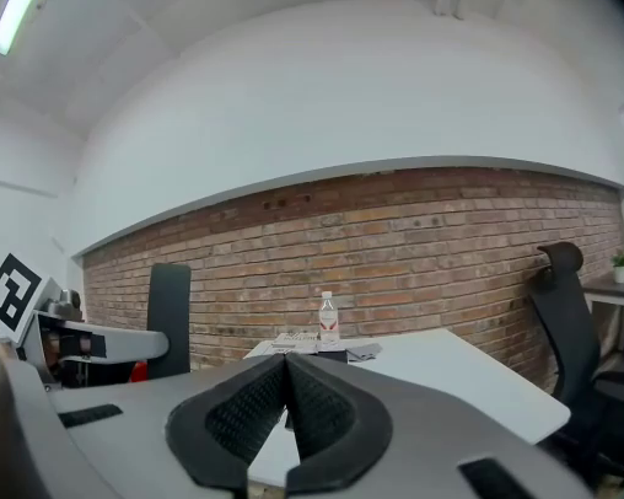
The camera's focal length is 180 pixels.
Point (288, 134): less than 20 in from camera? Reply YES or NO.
NO

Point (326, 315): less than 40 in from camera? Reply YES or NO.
YES

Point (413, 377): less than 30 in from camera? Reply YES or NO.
YES

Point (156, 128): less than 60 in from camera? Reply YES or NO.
YES

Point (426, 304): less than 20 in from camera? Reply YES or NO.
NO

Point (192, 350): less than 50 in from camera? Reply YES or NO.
YES

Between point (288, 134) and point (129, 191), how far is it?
~42.2 in

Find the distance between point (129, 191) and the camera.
~33.1 in

